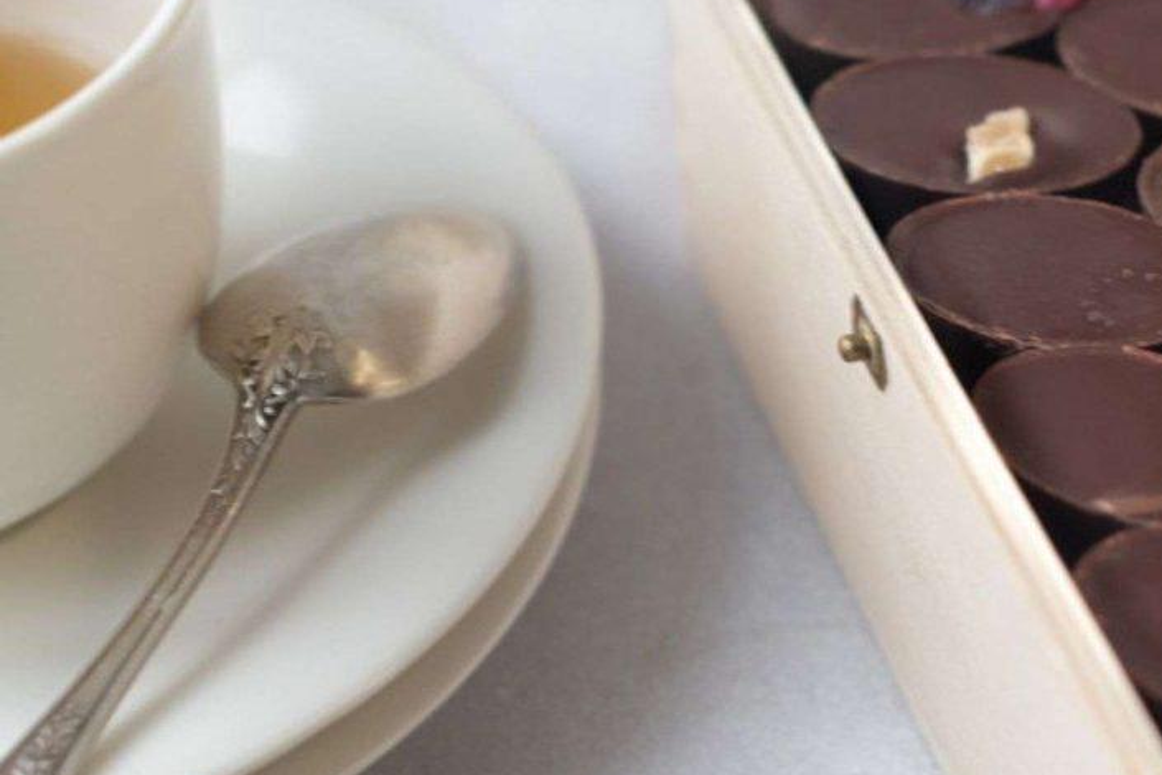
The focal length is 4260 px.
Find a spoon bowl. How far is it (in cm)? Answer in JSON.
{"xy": [368, 304], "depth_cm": 45.5}
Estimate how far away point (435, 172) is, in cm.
47.8
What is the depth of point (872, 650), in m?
0.459
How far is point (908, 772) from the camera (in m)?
0.445
